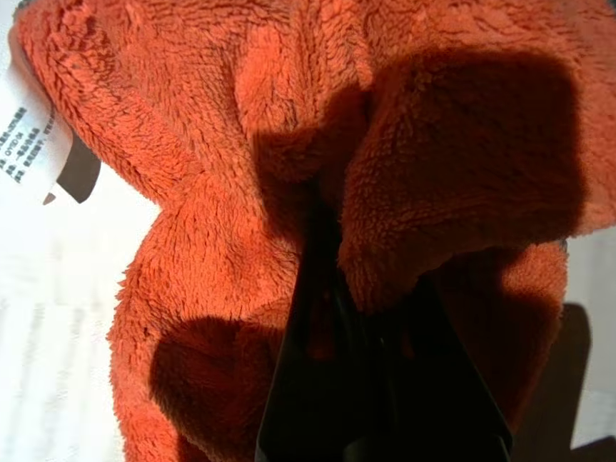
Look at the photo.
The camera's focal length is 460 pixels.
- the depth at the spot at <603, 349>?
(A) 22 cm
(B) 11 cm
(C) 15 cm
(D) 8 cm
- C
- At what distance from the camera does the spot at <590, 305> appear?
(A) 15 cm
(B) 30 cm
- A
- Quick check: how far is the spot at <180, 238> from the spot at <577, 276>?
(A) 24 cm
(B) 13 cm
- B
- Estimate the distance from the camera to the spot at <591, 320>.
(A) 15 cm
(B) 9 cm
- A
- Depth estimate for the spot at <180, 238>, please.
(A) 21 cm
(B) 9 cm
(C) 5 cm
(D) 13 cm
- D
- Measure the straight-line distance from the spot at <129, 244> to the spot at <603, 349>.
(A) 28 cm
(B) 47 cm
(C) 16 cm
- C
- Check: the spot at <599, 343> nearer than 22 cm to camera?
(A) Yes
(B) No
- A
